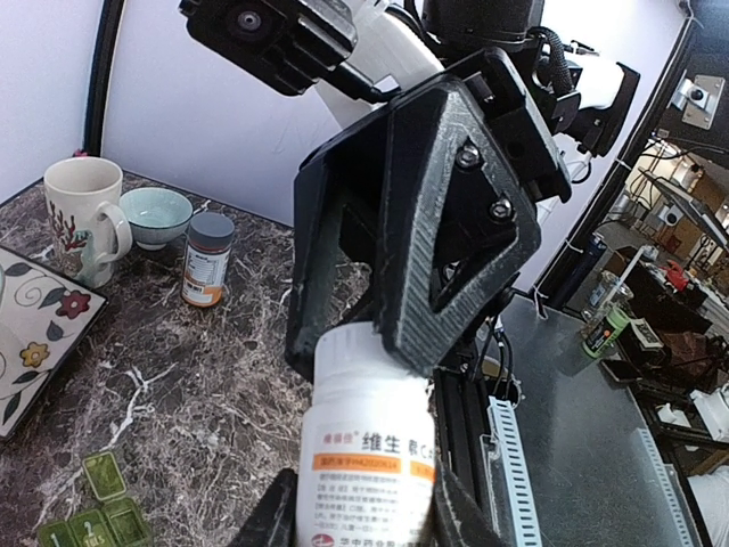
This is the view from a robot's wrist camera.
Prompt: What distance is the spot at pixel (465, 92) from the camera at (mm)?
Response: ~109 millimeters.

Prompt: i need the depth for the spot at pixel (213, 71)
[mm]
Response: ~601 millimeters.

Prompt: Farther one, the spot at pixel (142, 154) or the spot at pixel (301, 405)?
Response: The spot at pixel (142, 154).

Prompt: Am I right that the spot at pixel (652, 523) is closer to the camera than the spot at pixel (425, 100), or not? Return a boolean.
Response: False

